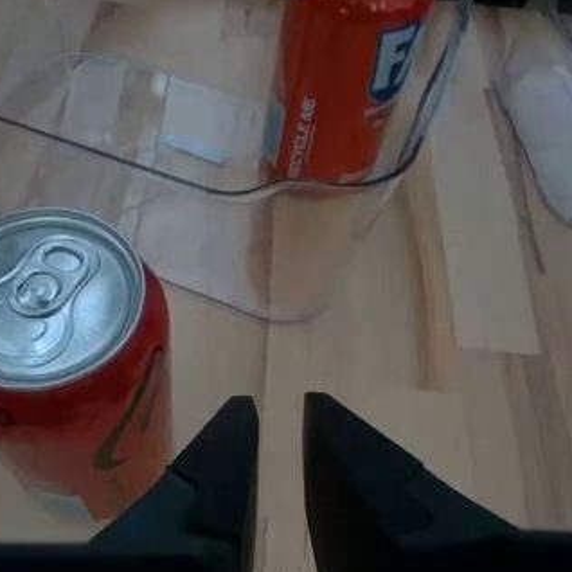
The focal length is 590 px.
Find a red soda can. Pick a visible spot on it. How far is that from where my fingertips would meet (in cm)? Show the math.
Where the fingertips would meet: at (266, 420), depth ≈ 10.9 cm
Red soda can: at (349, 35), depth ≈ 24.8 cm
Ahead = object depth - fingertip depth = 24.8 - 10.9 = 13.9 cm
Right of the fingertips ≈ 4.9 cm
Down from the fingertips ≈ -14.0 cm
Total distance = sqrt(ahead^2 + right^2 + down^2) = sqrt(13.9^2 + 4.9^2 + (-14.0)^2) = 20.3 cm
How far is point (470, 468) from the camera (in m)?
0.255
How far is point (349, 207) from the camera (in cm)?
33.3
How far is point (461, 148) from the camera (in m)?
0.362
